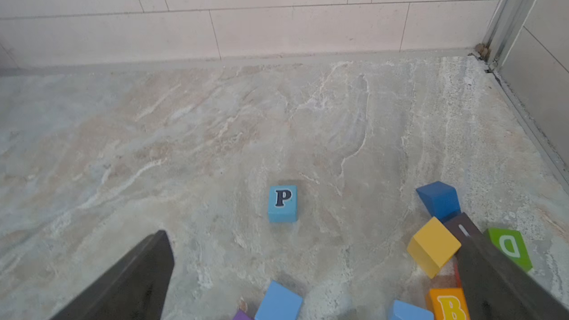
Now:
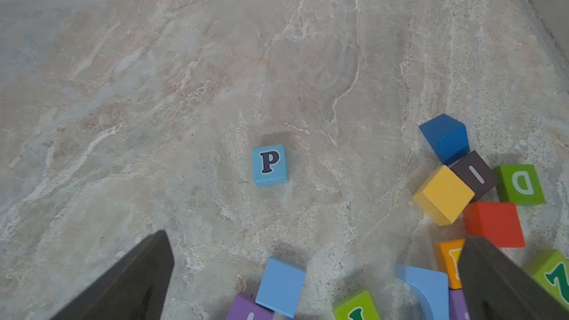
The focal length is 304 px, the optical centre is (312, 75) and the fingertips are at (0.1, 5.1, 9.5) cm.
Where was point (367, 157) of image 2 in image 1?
[368, 210]
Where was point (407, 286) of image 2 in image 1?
out of view
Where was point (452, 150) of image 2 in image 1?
[444, 212]
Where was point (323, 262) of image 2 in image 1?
[320, 297]
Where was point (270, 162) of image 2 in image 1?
[283, 198]
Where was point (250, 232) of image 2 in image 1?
[257, 261]
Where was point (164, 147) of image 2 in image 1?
[197, 180]
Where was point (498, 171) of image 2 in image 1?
[487, 234]
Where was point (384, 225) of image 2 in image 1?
[379, 271]
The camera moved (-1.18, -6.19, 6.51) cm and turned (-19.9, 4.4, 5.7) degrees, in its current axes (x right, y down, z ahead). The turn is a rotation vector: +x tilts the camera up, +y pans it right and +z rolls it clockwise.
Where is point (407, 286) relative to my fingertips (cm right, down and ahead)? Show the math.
In image 1: out of view, so can't triangulate
Estimated depth ≈ 23.7 cm
Right of the camera ≈ 7.5 cm
Down from the camera ≈ 15.4 cm
From the fingertips = (right, down, depth) - fingertips = (7.5, 15.4, 23.7) - (0.1, 5.1, 9.5) = (7.4, 10.3, 14.2) cm
Is that point where the fingertips would close? no
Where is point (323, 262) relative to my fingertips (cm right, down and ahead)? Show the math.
In image 1: (320, 297)
Lens distortion: small
Corrected for the turn = (320, 297) rotated by (19.9, -4.4, -5.7) degrees = (311, 163)
Parallax in y = 163 - 262 = -99 px
Pixels from centre = 163 - 75 = 88 px
Depth = (focal length · move down - pixels from centre · move ahead) / parallax = (304 · (-6.19) - 88 · 6.51) / (-99) = (-1881.76 - 572.88) / (-99) = -2454.64 / (-99) = 24.8 cm
Right of the camera ≈ 0.9 cm
Down from the camera ≈ 14.2 cm
From the fingertips = (right, down, depth) - fingertips = (0.9, 14.2, 24.8) - (0.1, 5.1, 9.5) = (0.8, 9.1, 15.3) cm
Is that point where the fingertips would close? no
